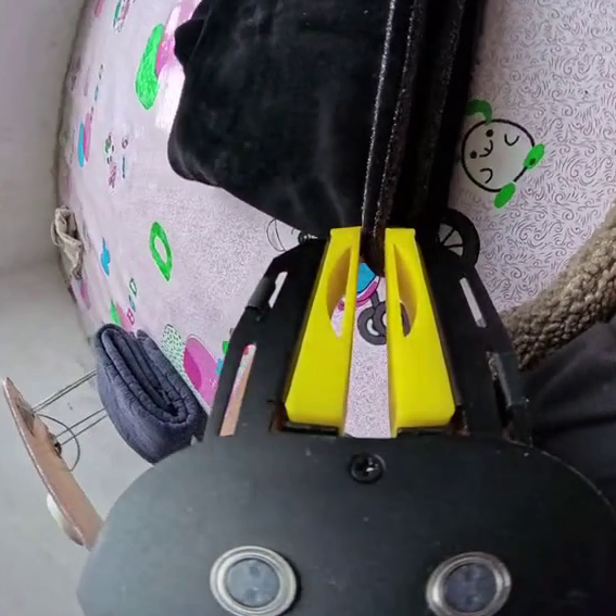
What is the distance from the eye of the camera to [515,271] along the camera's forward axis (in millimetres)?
200

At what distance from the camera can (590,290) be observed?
0.127 metres

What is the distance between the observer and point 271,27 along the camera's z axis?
20.3 cm

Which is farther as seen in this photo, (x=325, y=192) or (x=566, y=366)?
(x=325, y=192)

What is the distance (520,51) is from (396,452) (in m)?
0.256

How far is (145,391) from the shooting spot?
65.3cm

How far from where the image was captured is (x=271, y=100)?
0.748ft

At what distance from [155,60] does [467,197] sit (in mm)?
592

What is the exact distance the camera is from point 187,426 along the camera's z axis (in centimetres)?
65.4

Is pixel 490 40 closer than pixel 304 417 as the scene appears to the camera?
No

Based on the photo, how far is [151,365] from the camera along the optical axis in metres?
0.706

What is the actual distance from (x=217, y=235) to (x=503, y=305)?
0.363 meters

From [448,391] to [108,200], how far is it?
95.1 centimetres

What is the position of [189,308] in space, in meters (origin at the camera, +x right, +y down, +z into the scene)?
(-0.217, 0.006, 0.549)

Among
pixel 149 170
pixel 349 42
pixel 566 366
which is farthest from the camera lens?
pixel 149 170

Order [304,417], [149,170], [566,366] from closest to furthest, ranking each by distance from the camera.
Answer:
[304,417]
[566,366]
[149,170]

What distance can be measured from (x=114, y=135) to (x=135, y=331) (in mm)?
546

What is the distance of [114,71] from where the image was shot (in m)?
0.558

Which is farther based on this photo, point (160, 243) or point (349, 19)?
point (160, 243)

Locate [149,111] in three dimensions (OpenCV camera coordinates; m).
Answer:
(-0.317, -0.345, 0.461)

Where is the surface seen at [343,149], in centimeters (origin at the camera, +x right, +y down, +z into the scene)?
(2.5, -11.9, 20.8)

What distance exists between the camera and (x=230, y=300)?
44.4 cm

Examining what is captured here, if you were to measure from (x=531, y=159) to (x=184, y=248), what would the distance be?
19.59 inches
